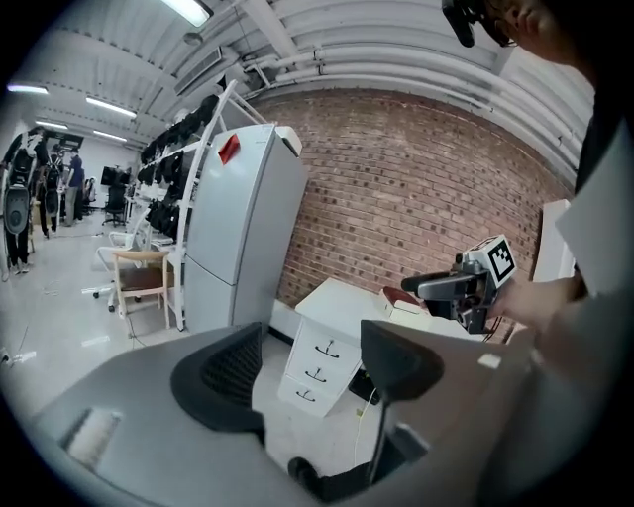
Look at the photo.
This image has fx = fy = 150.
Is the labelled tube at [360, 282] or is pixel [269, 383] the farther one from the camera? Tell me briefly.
There isn't a labelled tube in this view.
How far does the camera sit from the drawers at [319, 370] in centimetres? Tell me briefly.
Looks like 63.2 cm.
